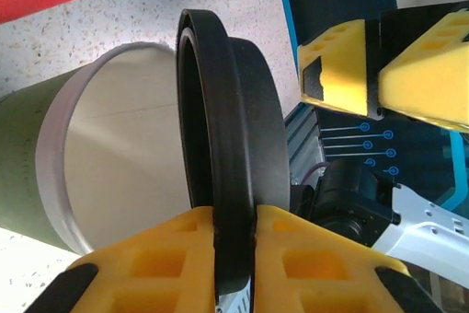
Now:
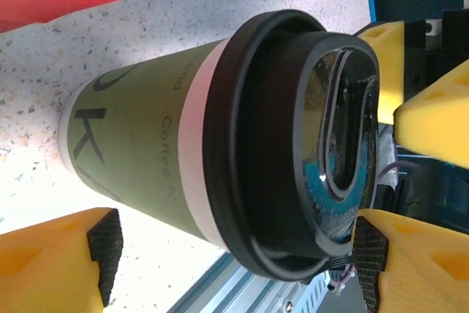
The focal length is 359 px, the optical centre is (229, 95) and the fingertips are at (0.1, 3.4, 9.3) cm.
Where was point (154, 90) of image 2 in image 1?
[20, 117]
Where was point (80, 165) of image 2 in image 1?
out of view
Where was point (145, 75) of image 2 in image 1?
[15, 103]
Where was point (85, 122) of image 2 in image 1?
out of view
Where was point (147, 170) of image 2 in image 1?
[14, 192]
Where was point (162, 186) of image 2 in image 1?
[28, 206]
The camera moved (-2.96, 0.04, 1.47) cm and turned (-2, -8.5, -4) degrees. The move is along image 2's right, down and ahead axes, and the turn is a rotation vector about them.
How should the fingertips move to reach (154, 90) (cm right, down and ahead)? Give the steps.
Match in image 1: (20, 117)
Lens distortion: small
Without the rotation = (20, 117) rotated by (2, 8.5, 4) degrees = (86, 92)
Disparity in x = 86 - 154 = -68 px
Pixels from centre = 86 - 229 = -143 px
Depth = (focal length * move right - pixels from centre * move ahead) / disparity = (359 * (-2.96) - (-143) * 1.47) / (-68) = (-1062.64 - (-210.21)) / (-68) = -852.43 / (-68) = 12.5 cm
Right of the camera = (x - centre x) * depth / focal length = (154 - 229) * 12.5 / 359 = -2.6 cm
Down from the camera = (y - centre y) * depth / focal length = (90 - 95) * 12.5 / 359 = -0.2 cm
From the fingertips = (right, down, depth) - fingertips = (-2.6, -0.2, 12.5) - (0.1, 3.4, 9.3) = (-2.7, -3.6, 3.2) cm
Between the fingers? no
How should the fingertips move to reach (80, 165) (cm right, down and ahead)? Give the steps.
Match in image 1: out of view, so can't triangulate
Depth ~ 15.5 cm
Right of the camera = (x - centre x) * depth / focal length = (80 - 229) * 15.5 / 359 = -6.4 cm
Down from the camera = (y - centre y) * depth / focal length = (165 - 95) * 15.5 / 359 = 3.0 cm
From the fingertips = (right, down, depth) - fingertips = (-6.4, 3.0, 15.5) - (0.1, 3.4, 9.3) = (-6.5, -0.4, 6.2) cm
Between the fingers? no
